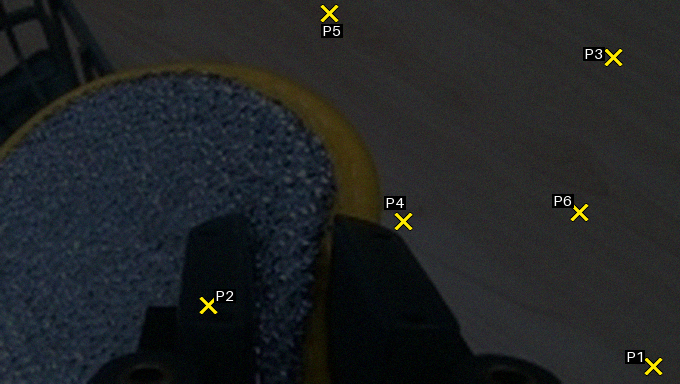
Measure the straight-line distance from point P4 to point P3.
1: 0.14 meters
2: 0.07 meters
1: 0.14 meters
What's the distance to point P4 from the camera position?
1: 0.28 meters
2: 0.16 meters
1: 0.28 meters
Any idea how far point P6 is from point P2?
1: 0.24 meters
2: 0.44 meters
1: 0.24 meters
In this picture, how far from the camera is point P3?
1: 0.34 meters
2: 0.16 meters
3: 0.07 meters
1: 0.34 meters
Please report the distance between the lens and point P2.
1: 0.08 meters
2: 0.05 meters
1: 0.08 meters
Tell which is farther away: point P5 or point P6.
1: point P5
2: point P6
1: point P5
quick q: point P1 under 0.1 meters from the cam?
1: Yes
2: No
2: No
